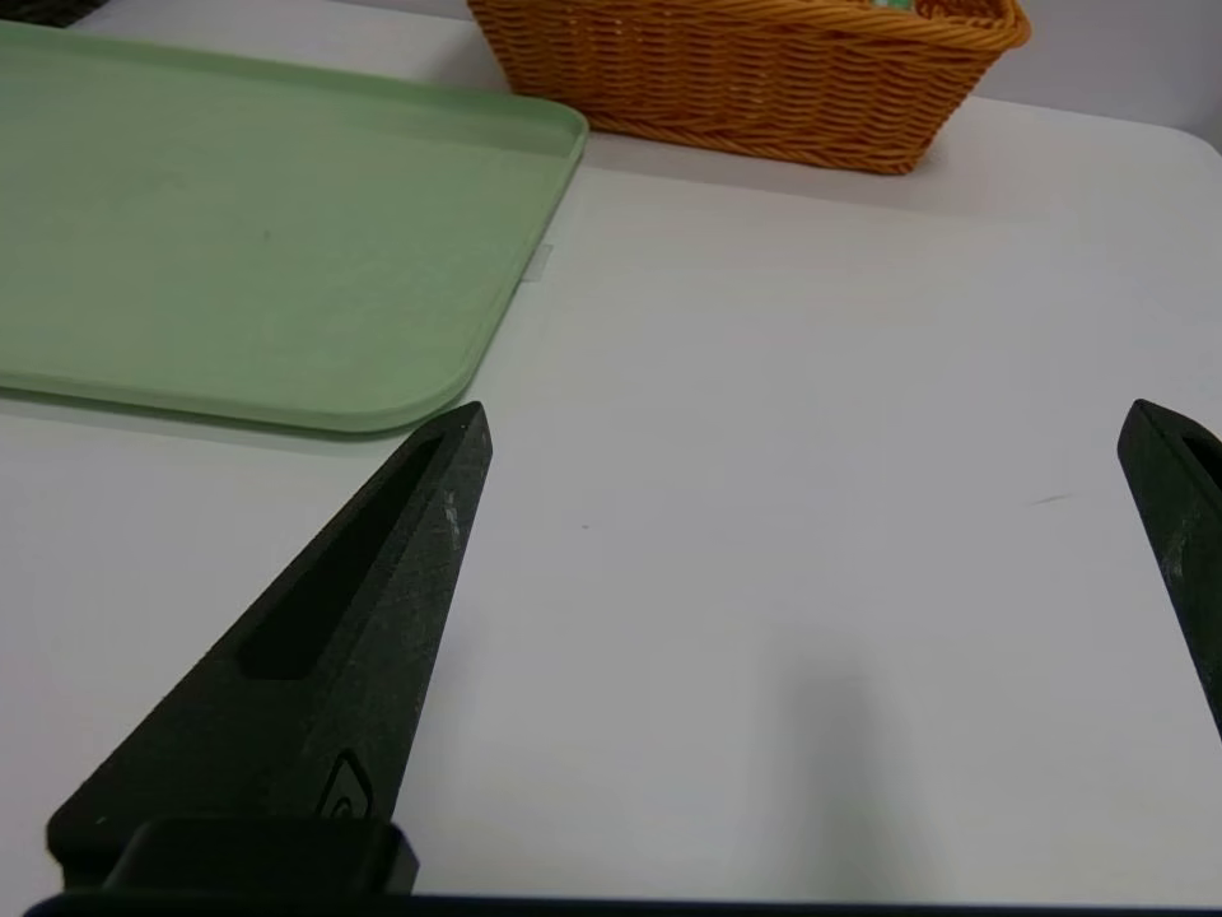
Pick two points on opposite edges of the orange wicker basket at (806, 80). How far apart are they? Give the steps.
Actual size ~ 23.8 cm
Edge pixels: (512, 86), (973, 86)
Size in the image = 973 - 512 = 461 px
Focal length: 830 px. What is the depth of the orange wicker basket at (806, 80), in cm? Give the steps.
Depth = focal length * actual size / size in the image = 830 * 23.8 / 461 = 42.9 cm
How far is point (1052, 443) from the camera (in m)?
0.297
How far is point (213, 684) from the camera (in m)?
0.071
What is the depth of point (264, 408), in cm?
25.1
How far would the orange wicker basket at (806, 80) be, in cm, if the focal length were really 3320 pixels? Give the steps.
Depth = focal length * actual size / size in the image = 3320 * 23.8 / 461 = 171.4 cm
